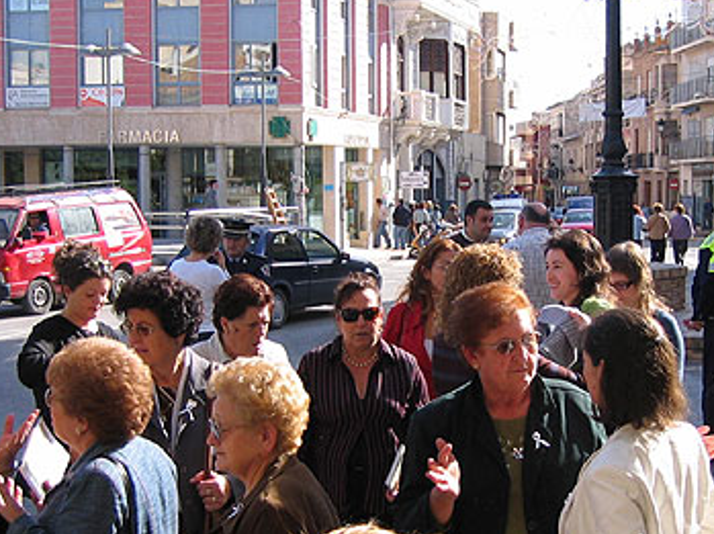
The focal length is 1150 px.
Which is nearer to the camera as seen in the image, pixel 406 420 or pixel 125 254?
pixel 406 420

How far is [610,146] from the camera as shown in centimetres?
1192

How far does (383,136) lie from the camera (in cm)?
4595

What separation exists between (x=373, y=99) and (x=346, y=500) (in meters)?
41.6

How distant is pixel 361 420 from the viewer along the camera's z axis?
442cm

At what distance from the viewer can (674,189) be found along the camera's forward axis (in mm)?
76659

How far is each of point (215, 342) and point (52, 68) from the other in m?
37.3

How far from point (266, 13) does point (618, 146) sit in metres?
29.3

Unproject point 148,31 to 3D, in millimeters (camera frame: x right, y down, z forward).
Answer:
(-7102, -8044, 40227)

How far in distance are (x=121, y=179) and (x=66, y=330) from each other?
36.1 m

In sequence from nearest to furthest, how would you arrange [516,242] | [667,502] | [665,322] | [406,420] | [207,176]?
[667,502] → [406,420] → [665,322] → [516,242] → [207,176]

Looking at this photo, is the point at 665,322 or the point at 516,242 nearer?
the point at 665,322

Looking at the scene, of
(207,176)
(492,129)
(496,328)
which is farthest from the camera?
(492,129)

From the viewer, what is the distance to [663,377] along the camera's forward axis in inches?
118

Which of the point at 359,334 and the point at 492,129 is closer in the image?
the point at 359,334

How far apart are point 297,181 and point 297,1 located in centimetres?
615

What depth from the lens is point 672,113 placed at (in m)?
76.2

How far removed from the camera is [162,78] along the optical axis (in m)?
40.4

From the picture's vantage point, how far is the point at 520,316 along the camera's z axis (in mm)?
3465

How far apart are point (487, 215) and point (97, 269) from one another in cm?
393

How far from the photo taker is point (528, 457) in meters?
3.30

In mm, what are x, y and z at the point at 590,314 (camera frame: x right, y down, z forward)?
(1109, 223, 5386)

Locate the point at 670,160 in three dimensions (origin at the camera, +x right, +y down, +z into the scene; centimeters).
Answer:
(2056, -701, 7428)
